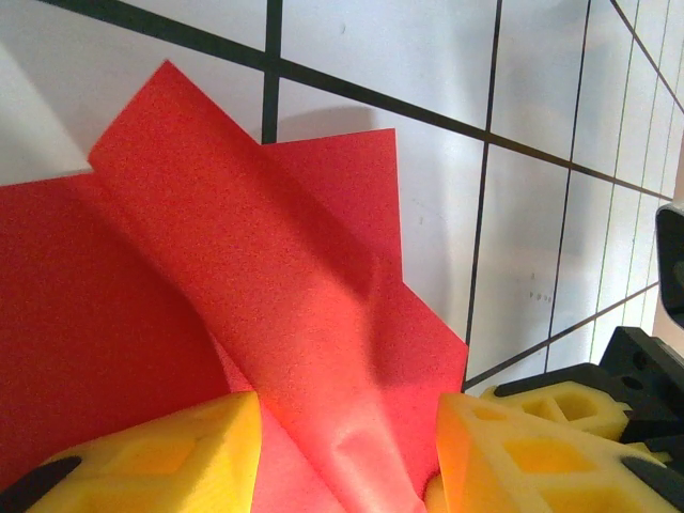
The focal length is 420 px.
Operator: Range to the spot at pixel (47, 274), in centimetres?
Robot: 6.6cm.
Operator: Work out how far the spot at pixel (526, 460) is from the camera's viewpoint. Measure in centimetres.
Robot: The depth is 7.3cm.
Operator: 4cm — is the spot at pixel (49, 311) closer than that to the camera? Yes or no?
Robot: no
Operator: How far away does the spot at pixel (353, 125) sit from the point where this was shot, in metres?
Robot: Approximately 0.109m.
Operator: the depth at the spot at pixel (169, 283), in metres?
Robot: Close to 0.080m.
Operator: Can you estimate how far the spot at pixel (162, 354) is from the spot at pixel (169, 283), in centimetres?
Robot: Estimated: 1.4cm.
